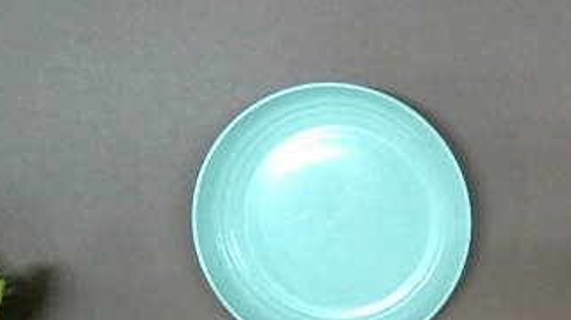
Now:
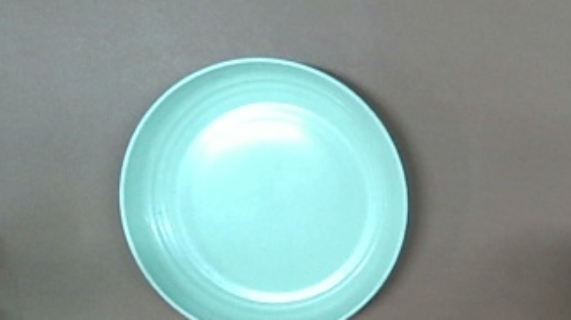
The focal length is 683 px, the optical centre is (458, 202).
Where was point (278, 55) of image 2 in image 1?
[337, 79]
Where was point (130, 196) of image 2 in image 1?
[202, 222]
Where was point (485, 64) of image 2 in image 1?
[537, 77]
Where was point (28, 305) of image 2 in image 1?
out of view
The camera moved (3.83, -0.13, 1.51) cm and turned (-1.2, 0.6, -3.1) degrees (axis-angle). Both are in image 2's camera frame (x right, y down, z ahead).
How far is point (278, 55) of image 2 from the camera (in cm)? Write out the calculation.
Match in image 1: (337, 79)
Lens distortion: small
Without the rotation = (337, 79) rotated by (1.2, -0.6, 3.1) degrees = (336, 57)
Parallax in x = 336 - 278 = 58 px
Pixels from centre = 336 - 458 = -122 px
Depth = (focal length * move right - pixels from centre * move ahead) / parallax = (683 * 3.83 - (-122) * 1.51) / 58 = (2615.89 - (-184.22)) / 58 = 2800.11 / 58 = 48.3 cm
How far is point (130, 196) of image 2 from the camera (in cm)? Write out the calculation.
Match in image 1: (202, 222)
Lens distortion: small
Without the rotation = (202, 222) rotated by (1.2, -0.6, 3.1) degrees = (194, 194)
Parallax in x = 194 - 130 = 64 px
Pixels from centre = 194 - 458 = -264 px
Depth = (focal length * move right - pixels from centre * move ahead) / parallax = (683 * 3.83 - (-264) * 1.51) / 64 = (2615.89 - (-398.64)) / 64 = 3014.53 / 64 = 47.1 cm
